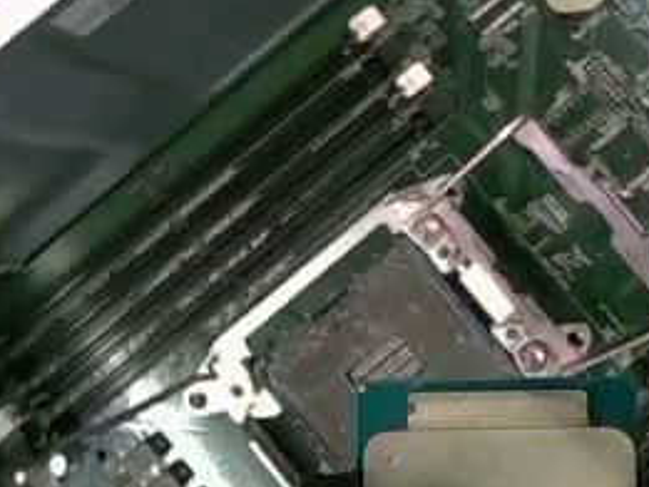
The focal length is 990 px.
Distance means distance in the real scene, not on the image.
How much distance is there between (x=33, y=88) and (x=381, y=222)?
117 millimetres

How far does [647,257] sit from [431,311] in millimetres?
64

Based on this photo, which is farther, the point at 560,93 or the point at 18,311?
the point at 18,311

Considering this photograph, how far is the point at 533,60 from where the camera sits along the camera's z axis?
280mm

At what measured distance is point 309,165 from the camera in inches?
11.23

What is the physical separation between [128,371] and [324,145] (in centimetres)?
8.6

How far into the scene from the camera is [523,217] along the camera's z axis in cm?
28.2

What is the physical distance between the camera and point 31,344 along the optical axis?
29.9 cm

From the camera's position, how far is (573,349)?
0.267 m

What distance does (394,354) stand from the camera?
0.286 m

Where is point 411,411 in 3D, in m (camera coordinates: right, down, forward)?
(0.014, 0.026, 0.158)

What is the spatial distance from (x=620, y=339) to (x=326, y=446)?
88mm

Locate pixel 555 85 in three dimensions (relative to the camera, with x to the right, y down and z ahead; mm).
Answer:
(67, -46, 279)

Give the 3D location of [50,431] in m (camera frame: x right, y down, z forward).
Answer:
(-0.074, 0.051, 0.291)

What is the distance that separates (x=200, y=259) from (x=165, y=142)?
36 millimetres

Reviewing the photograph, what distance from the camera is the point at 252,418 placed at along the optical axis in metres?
0.293

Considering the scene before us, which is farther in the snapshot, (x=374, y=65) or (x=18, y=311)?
(x=18, y=311)

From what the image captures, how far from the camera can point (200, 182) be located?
292mm

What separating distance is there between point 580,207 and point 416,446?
0.143 metres

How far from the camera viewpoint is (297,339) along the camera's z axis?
28.9 cm
